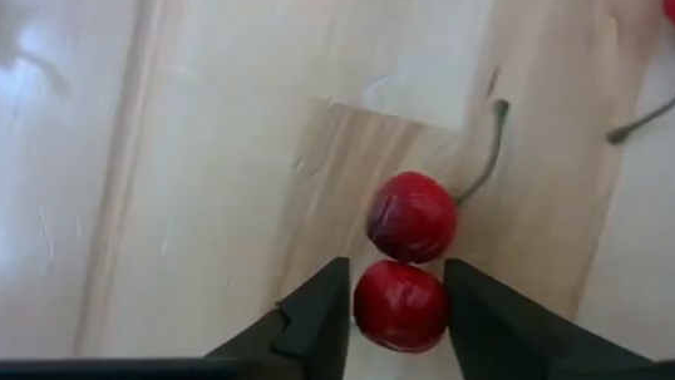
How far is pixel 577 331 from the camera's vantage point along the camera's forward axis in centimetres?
6.4

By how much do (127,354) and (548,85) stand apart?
0.147m

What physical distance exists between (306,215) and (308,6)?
5.9 centimetres

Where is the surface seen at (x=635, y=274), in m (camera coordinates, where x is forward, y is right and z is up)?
(0.104, 0.081, -0.023)

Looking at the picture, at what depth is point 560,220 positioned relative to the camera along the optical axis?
108 millimetres

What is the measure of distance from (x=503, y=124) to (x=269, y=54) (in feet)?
0.227

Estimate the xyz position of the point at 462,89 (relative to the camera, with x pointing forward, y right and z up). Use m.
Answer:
(0.111, 0.035, 0.028)

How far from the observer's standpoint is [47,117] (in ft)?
0.426

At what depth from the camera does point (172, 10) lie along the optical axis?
12.4 centimetres

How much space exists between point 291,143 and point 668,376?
3.89 inches

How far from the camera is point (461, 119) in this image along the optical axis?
0.366 feet

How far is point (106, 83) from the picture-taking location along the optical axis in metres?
0.127

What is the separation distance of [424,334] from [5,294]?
13.1cm

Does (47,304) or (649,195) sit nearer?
(649,195)

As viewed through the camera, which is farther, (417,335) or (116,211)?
(116,211)

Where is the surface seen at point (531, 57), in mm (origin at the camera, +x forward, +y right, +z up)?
(109, 53, 36)

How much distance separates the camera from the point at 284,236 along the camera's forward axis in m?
0.119

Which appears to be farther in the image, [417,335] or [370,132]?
[370,132]

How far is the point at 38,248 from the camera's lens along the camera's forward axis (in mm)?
131

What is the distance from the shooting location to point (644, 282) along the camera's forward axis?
0.104 metres
